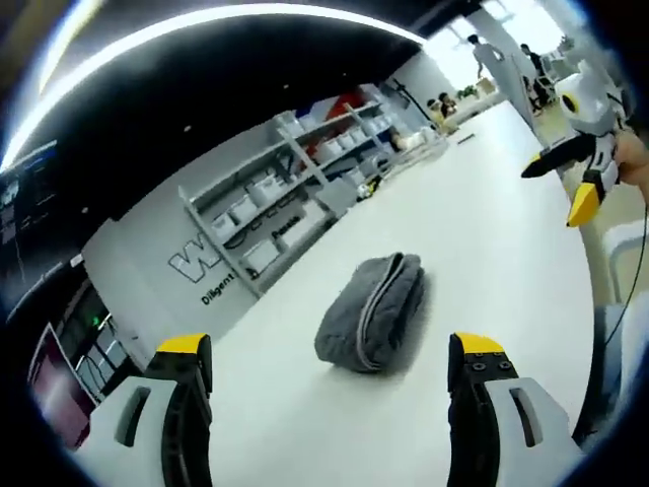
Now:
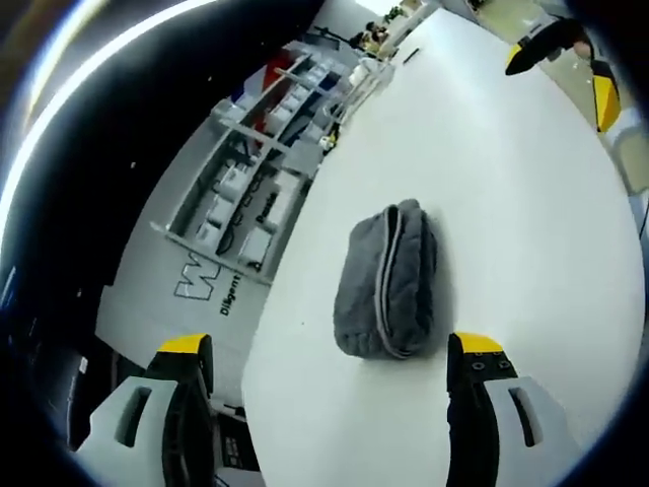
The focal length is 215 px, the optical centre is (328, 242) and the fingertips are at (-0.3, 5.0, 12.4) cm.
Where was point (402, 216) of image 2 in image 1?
[404, 262]
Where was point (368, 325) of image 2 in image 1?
[350, 329]
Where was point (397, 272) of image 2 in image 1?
[386, 298]
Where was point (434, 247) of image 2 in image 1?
[420, 294]
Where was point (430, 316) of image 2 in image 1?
[399, 340]
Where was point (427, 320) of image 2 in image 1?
[396, 342]
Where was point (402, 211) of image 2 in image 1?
[405, 259]
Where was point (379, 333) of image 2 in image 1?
[356, 338]
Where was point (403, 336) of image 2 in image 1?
[375, 344]
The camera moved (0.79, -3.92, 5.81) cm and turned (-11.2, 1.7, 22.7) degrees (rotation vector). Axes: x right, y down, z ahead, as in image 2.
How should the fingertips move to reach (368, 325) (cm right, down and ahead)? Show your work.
Same point in image 1: (350, 329)
Lens distortion: small
Without the rotation = (350, 329) rotated by (11.2, -1.7, -22.7) degrees = (365, 271)
Parallax in y = 271 − 325 = -54 px
Pixels from centre = 271 − 242 = 29 px
Depth = (focal length × move down − pixels from centre × move ahead) / parallax = (215 × (-3.92) − 29 × 5.81) / (-54) = (-842.8 − 168.49) / (-54) = -1011.29 / (-54) = 18.7 cm
Right of the camera ≈ 3.7 cm
Down from the camera ≈ 7.6 cm
Offset = (right, down, depth) − fingertips = (3.7, 7.6, 18.7) − (-0.3, 5.0, 12.4) = (4.0, 2.6, 6.3) cm
Would closing now pinch that exact spot? no
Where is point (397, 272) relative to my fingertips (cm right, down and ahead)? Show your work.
Same point in image 1: (386, 298)
Lens distortion: small
Without the rotation = (386, 298) rotated by (11.2, -1.7, -22.7) degrees = (387, 231)
Parallax in y = 231 − 272 = -41 px
Pixels from centre = 231 − 242 = -11 px
Depth = (focal length × move down − pixels from centre × move ahead) / parallax = (215 × (-3.92) − (-11) × 5.81) / (-41) = (-842.8 − (-63.91)) / (-41) = -778.89 / (-41) = 19.0 cm
Right of the camera ≈ 6.3 cm
Down from the camera ≈ 2.7 cm
Offset = (right, down, depth) − fingertips = (6.3, 2.7, 19.0) − (-0.3, 5.0, 12.4) = (6.6, -2.3, 6.6) cm
Would closing now pinch that exact spot? no
